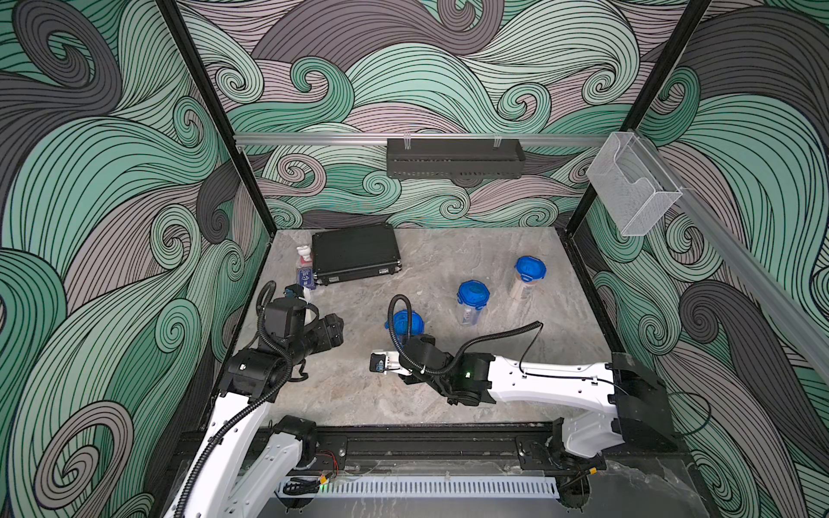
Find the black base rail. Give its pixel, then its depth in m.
(500, 446), 0.775 m
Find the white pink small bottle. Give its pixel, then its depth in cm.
(303, 264), 112.4 cm
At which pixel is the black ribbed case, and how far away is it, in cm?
(373, 251), 106.6 cm
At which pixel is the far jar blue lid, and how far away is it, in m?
(530, 269), 0.936 m
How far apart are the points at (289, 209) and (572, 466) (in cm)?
114.6
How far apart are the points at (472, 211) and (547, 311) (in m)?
0.46
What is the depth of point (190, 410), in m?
0.81
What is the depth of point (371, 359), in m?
0.63
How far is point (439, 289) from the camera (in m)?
1.06
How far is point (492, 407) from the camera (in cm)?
82.0
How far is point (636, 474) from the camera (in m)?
0.72
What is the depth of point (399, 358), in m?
0.58
